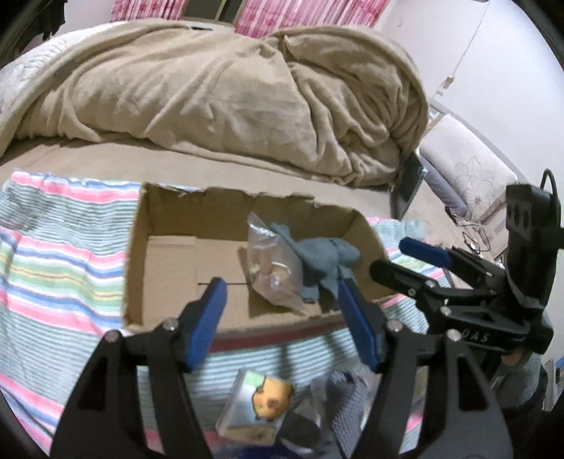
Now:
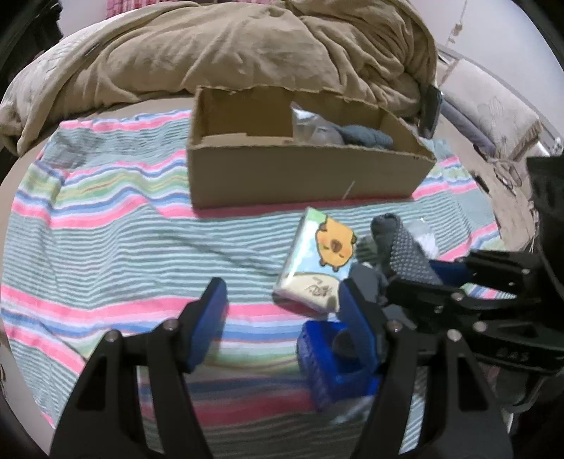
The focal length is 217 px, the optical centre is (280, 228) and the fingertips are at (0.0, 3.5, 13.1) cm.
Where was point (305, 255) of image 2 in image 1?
[241, 412]
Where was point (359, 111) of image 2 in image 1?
[328, 214]
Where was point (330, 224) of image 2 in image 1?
[267, 385]
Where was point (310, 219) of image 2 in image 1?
[247, 383]
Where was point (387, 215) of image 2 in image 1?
[342, 378]
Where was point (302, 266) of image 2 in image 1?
[238, 421]
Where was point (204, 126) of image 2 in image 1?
[150, 225]
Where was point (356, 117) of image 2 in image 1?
[324, 222]
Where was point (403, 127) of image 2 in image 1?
[374, 237]
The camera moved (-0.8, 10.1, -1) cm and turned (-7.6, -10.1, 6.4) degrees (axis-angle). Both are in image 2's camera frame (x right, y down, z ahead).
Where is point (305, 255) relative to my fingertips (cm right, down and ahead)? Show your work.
Same point in image 1: (241, 412)
Lens distortion: too large to triangulate
Depth by eye: about 13.9 cm
Right of the camera = (x - centre x) * depth / focal length = (305 - 280) * 13.9 / 217 = 1.6 cm
Down from the camera = (y - centre y) * depth / focal length = (255 - 228) * 13.9 / 217 = 1.7 cm
Offset = (right, down, depth) - fingertips = (1.6, 1.7, 13.9) - (0.0, 3.5, 13.1) = (1.6, -1.8, 0.8) cm
Between the fingers? maybe
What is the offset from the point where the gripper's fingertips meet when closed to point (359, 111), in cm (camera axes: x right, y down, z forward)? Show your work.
Same point in image 1: (328, 214)
Lens distortion: too large to triangulate
Depth by eye: about 24.9 cm
Right of the camera: about 10.7 cm
Down from the camera: about -15.9 cm
Offset = (right, down, depth) - fingertips = (10.7, -15.9, 24.9) - (0.0, 3.5, 13.1) = (10.7, -19.4, 11.8) cm
Between the fingers? no
